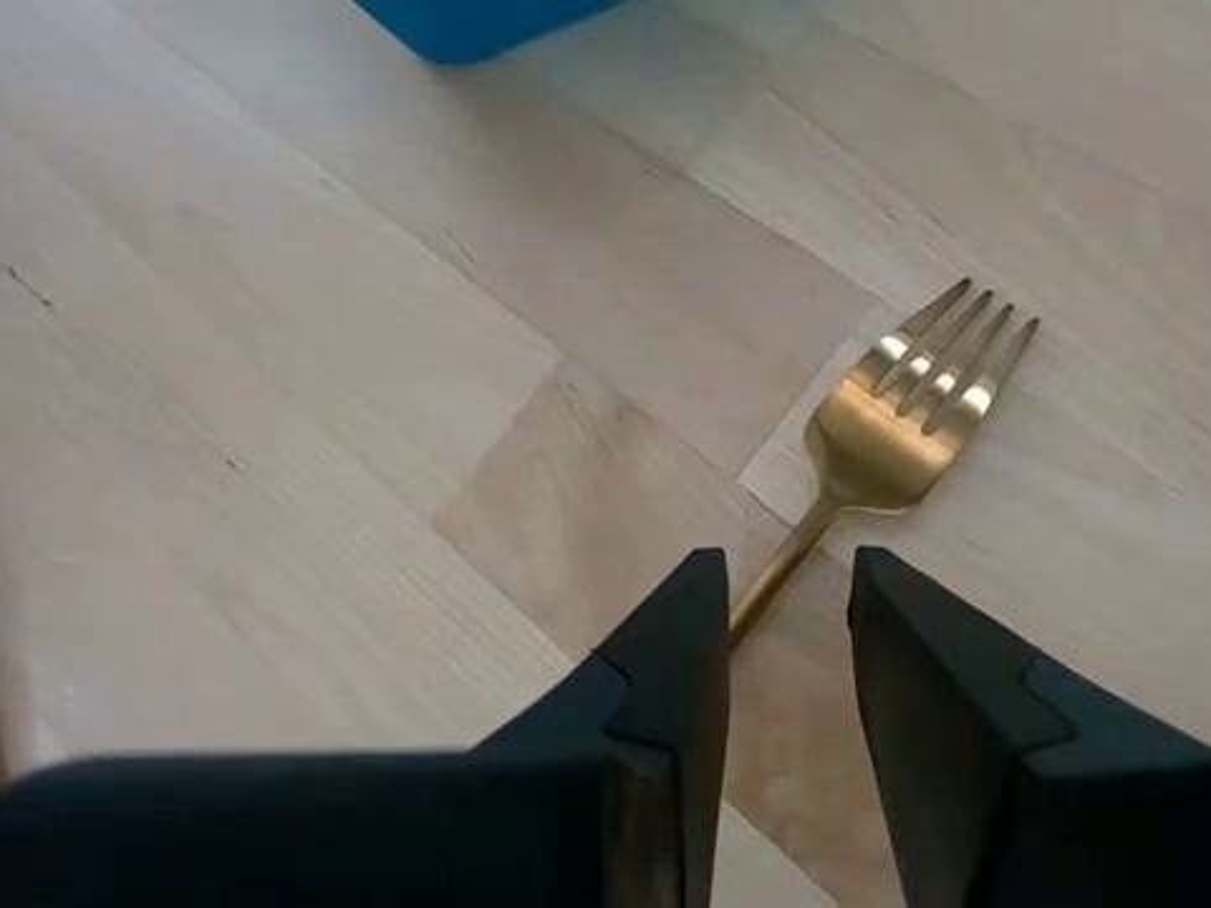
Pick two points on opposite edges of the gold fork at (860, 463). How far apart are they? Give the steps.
Actual size ≈ 2.4 cm
Opposite edges: (809, 420), (912, 506)
Size in the image = sqrt((912 - 809)^2 + (506 - 420)^2) = 134 px
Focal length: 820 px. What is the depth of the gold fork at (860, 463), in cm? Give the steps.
Depth = focal length * actual size / size in the image = 820 * 2.4 / 134 = 14.7 cm
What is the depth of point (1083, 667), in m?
0.14
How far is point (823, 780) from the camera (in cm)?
14.7
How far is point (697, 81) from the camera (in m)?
0.19
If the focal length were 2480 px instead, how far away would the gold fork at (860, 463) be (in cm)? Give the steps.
Depth = focal length * actual size / size in the image = 2480 * 2.4 / 134 = 44.4 cm
